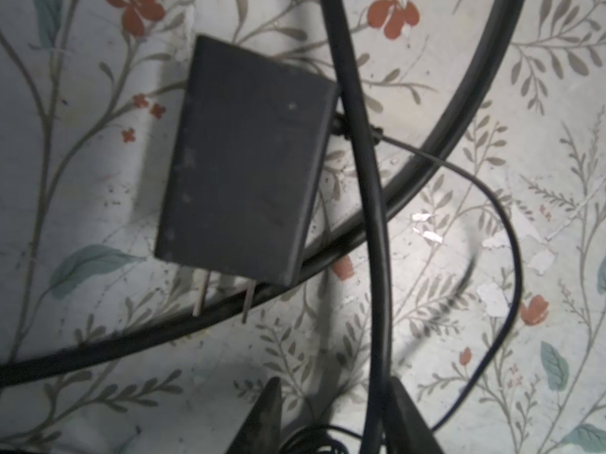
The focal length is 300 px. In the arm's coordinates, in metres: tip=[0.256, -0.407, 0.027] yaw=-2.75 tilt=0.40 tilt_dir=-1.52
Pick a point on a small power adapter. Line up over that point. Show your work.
Small power adapter: at (259, 108)
Where the gripper would land: (324, 373)
Gap right in the picture ≈ -0.018 m
Gap up in the picture ≈ 0.078 m
Picture right, in the arm's axes = (cos(yaw), sin(yaw)) = (cos(-2.75), sin(-2.75)) = (-0.924, -0.382)
Picture up, in the arm's axes = (-sin(yaw), cos(yaw)) = (0.382, -0.924)
Move = gap right × picture right + gap up × picture up = -0.018 × (-0.924, -0.382) + 0.078 × (0.382, -0.924) = (0.046, -0.065) m
Target = tip + move = (0.256, -0.407) + (0.046, -0.065) = (0.302, -0.472) m
Length of the move = √(0.046² + (-0.065)²) = 0.080 m
Lined up to begin with (within 0.02 m)? 0.080 ≥ 0.02, so no
